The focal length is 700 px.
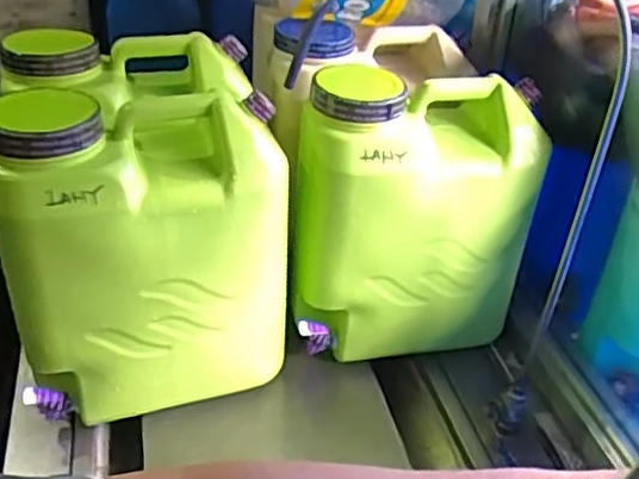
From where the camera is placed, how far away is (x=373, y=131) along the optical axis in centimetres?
86.3

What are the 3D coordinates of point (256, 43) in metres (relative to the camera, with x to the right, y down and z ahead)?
(-0.120, -0.375, 1.328)

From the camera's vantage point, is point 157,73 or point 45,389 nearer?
point 45,389

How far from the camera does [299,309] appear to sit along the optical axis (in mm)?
1047

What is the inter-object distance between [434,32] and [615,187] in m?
0.388

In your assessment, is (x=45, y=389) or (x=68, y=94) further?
(x=45, y=389)

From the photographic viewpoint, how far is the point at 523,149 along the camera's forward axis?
93.3cm

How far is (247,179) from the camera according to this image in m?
0.820

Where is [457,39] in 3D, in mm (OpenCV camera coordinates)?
(235, -340, 1164)

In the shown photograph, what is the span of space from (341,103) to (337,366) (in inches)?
16.95

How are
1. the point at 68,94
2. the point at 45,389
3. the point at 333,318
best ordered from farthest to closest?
the point at 333,318
the point at 45,389
the point at 68,94

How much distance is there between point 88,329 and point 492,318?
23.24 inches

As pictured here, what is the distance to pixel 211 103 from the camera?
32.98 inches

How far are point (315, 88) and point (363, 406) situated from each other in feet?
1.604

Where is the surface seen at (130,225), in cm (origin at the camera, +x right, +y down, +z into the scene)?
(-20.8, -1.6, 78.5)

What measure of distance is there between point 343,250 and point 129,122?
321 millimetres

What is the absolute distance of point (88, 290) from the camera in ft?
2.708

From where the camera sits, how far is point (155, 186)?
82.4 cm

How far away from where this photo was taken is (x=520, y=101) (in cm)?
95.6

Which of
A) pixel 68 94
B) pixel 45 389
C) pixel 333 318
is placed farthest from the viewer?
pixel 333 318

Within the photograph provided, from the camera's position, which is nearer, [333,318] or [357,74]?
[357,74]

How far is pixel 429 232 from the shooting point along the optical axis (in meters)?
0.937

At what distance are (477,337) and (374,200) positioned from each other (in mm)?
341
